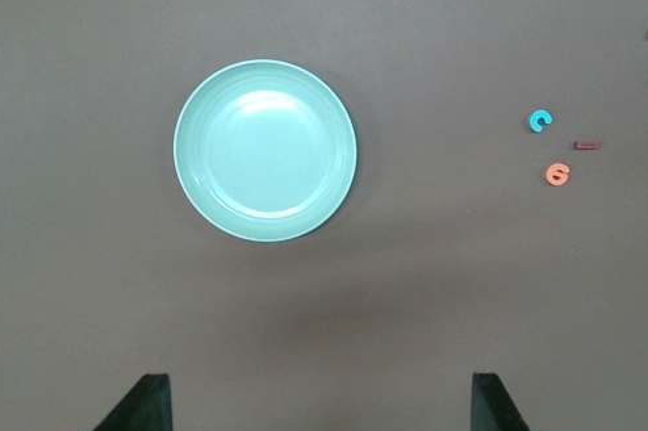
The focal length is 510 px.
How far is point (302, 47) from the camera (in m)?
0.558
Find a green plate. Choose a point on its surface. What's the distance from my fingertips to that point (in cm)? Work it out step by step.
Where the fingertips would meet: at (323, 384), depth ≈ 16.4 cm
Green plate: at (266, 150), depth ≈ 56.7 cm
Ahead = object depth − fingertip depth = 56.7 − 16.4 = 40.3 cm
Right of the fingertips ≈ -8.8 cm
Down from the fingertips ≈ -10.9 cm
Total distance = √(ahead² + right² + down²) = √(40.3² + (-8.8)² + (-10.9)²) = 42.7 cm
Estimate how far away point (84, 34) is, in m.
0.550
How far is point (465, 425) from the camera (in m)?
0.631
